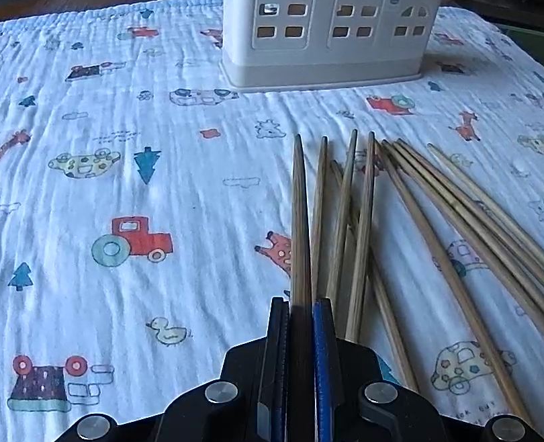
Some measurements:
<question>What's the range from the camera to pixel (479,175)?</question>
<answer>Pixel (479,175) sits about 28.1cm away.</answer>
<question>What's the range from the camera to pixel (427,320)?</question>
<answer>Pixel (427,320) sits about 20.2cm away.</answer>
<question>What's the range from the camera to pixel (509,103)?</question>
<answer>Pixel (509,103) sits about 37.1cm away.</answer>
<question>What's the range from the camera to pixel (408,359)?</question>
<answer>Pixel (408,359) sits about 18.2cm away.</answer>
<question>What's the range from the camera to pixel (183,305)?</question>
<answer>Pixel (183,305) sits about 19.9cm away.</answer>
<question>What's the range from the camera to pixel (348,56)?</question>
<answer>Pixel (348,56) sits about 32.7cm away.</answer>
